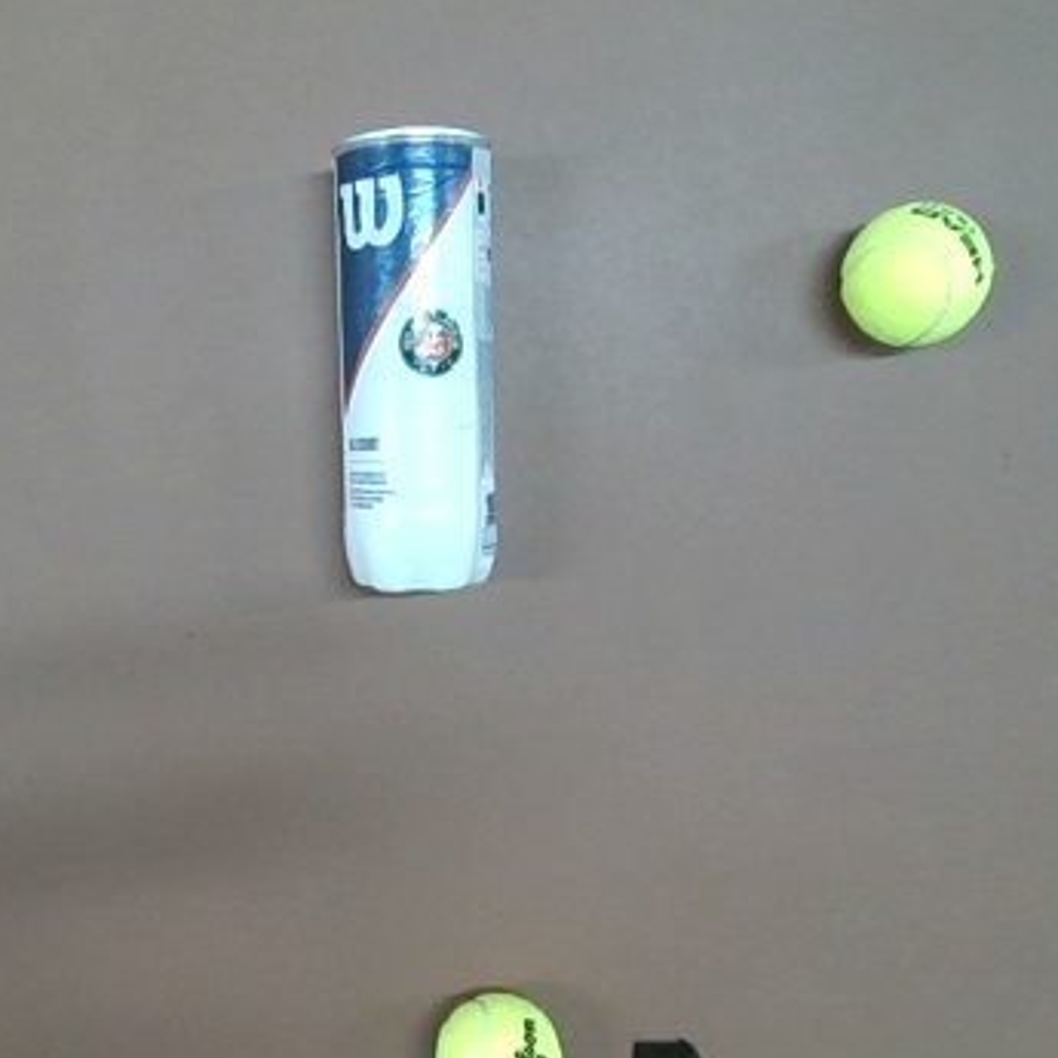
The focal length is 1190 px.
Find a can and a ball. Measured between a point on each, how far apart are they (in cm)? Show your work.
Can: pixel (412, 188), depth ≈ 53.2 cm
Ball: pixel (918, 271), depth ≈ 54.8 cm
Gap in the image plane ≈ 23.8 cm
Depth gap = 54.8 - 53.2 = 1.6 cm
Straight-line distance = √(gap in the image plane² + depth gap²) = √(23.8² + 1.6²) = 23.9 cm
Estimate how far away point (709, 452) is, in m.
0.618
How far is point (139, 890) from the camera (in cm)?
66.4
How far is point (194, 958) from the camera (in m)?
0.670
